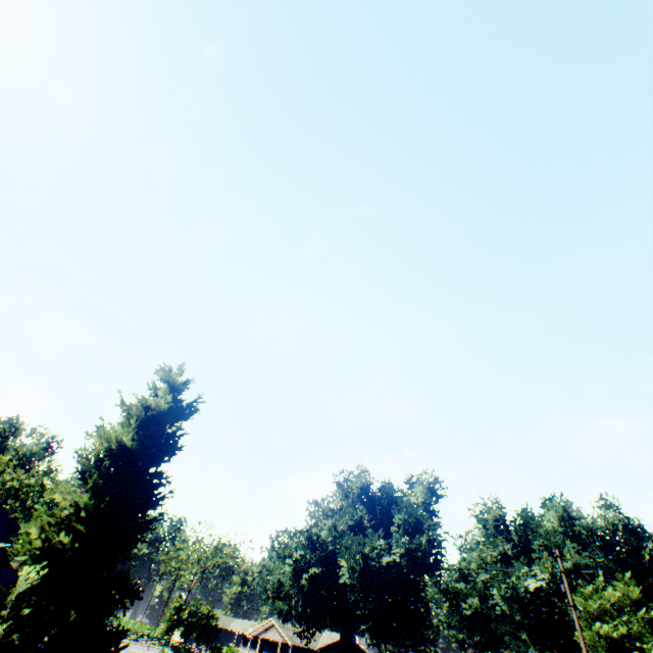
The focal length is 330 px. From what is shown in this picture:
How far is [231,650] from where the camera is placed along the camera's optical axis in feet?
184

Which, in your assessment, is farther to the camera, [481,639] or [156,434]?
[481,639]

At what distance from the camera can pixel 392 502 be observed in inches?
1644

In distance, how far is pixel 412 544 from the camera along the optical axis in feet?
111

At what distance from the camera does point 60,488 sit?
1569 centimetres

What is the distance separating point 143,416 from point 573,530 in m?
63.5

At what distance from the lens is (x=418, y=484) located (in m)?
38.9

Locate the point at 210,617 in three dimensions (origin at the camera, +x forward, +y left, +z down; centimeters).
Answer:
(5622, 1994, 5016)

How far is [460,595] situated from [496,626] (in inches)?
210

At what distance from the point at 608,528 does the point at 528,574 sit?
28.3 m

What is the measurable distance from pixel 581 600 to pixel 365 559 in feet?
63.3

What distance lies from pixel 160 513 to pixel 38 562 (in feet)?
16.0

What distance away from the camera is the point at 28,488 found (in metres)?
60.0

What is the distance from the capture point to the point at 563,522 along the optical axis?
45375 mm

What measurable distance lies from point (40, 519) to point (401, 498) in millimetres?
37251

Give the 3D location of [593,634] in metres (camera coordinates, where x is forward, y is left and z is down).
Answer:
(26.69, -21.81, 25.14)

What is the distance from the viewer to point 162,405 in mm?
18391

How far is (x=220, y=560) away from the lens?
73.4m

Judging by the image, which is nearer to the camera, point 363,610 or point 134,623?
point 363,610

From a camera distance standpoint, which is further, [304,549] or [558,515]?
[558,515]

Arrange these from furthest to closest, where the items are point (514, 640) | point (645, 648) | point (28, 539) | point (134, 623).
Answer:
point (134, 623) > point (514, 640) > point (645, 648) > point (28, 539)

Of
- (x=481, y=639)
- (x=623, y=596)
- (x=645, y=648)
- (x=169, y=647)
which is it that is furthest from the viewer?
(x=169, y=647)

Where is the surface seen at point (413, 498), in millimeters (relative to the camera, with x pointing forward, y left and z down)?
(38000, -10153, 20009)
